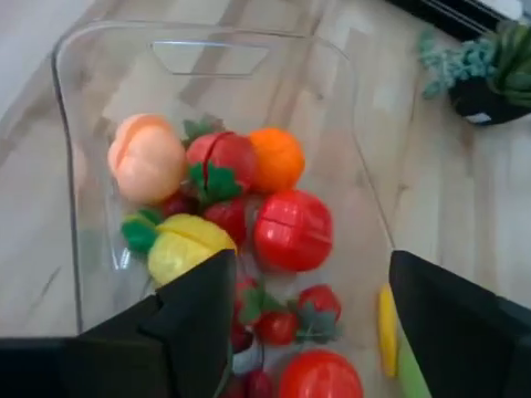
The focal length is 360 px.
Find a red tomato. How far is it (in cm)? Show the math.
Location: (292, 230)
Endpoints: (293, 190), (293, 271)
Span in pixels = 271 - 190 = 81 px
True span ~ 5.4 cm
Depth = focal length * true span / span in pixels = 360 * 5.4 / 81 = 24.0 cm
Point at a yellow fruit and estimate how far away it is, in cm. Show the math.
Location: (185, 245)
Endpoints: (147, 259), (218, 227)
Span in pixels = sqrt((218 - 147)**2 + (259 - 227)**2) = 78 px
True span ~ 4.6 cm
Depth = focal length * true span / span in pixels = 360 * 4.6 / 78 = 21.2 cm
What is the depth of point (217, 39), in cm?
34.3
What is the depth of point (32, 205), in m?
0.235
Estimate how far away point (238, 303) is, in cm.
22.2
